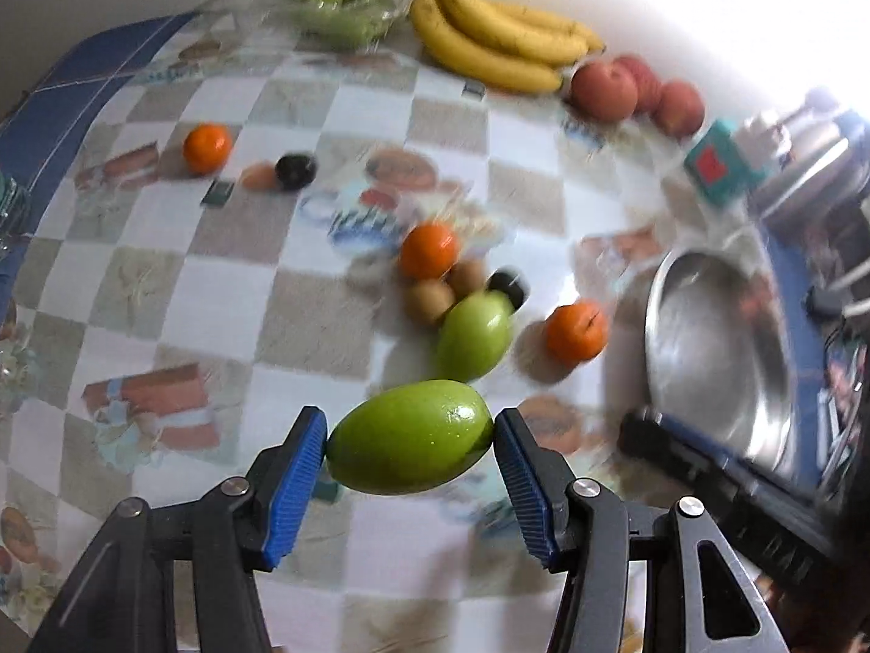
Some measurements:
Whats the length of the green fruit at (409, 437)
5.7 centimeters.
distance from camera to the table at (217, 277)?
21.2 centimeters.
From this vantage point, how far off is the green fruit at (409, 437)?
11.0 centimeters.
